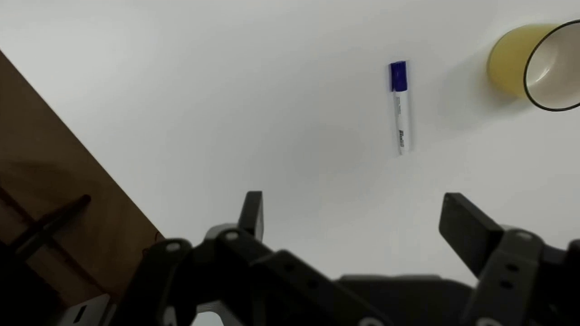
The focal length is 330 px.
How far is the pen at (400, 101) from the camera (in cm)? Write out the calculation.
Physical span ≈ 12.8 cm
Edge pixels: (397, 61), (404, 152)
Apparent span = sqrt((404 - 397)^2 + (152 - 61)^2) = 91 px
Distance = focal length * physical span / apparent span = 330 * 12.8 / 91 = 46.4 cm
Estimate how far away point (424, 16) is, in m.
0.417
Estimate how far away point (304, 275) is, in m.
0.089
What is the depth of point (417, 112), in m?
0.468
